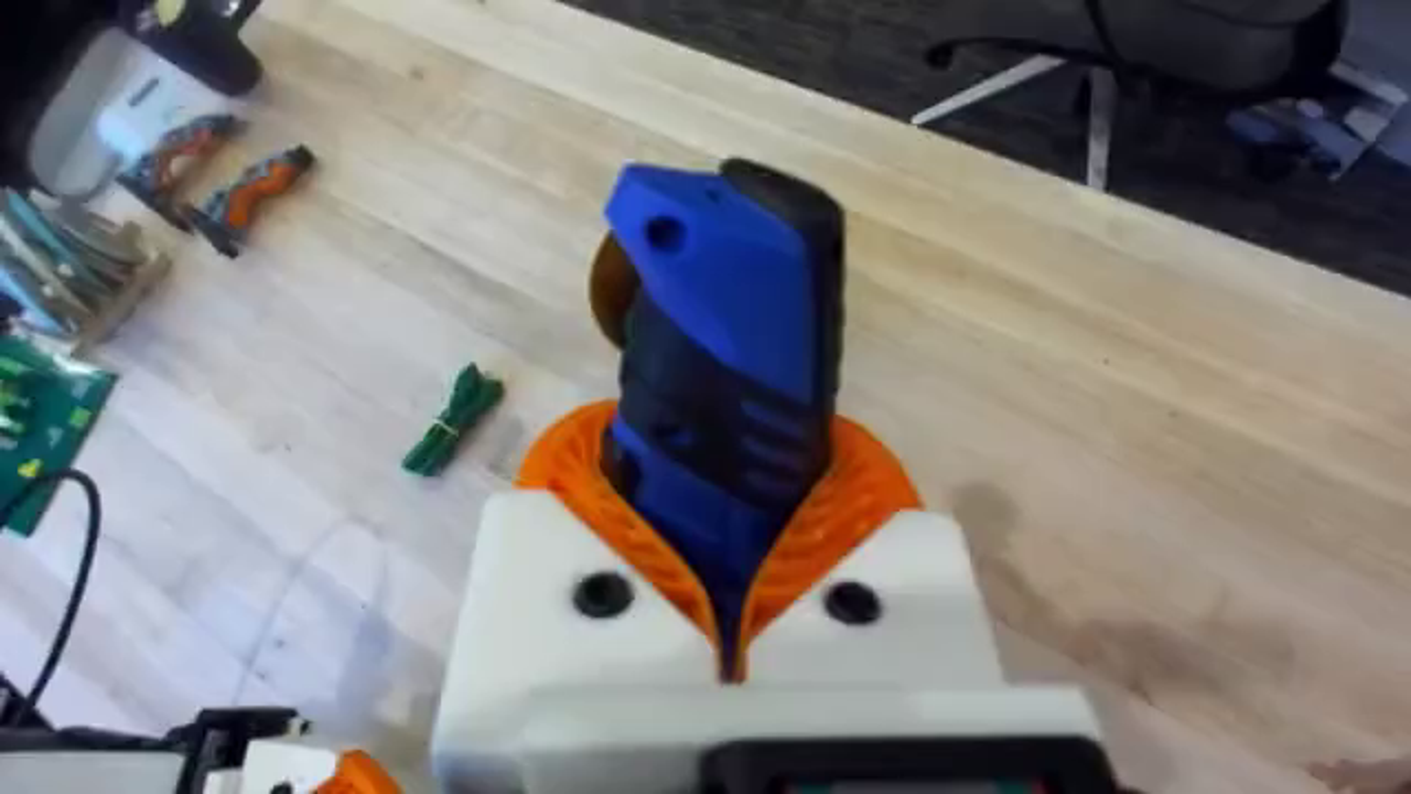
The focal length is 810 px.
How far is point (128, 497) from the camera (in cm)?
71.1
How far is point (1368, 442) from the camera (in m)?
0.505
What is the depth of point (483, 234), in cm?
71.0
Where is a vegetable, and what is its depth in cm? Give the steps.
Pixel: (453, 420)
Opposite edges: (423, 476), (486, 375)
Size in the image = √((486 - 423)² + (476 - 375)²) = 119 px
Real size ≈ 9.3 cm
Distance from the camera = focal length · real size / size in the image = 810 · 9.3 / 119 = 63.3 cm
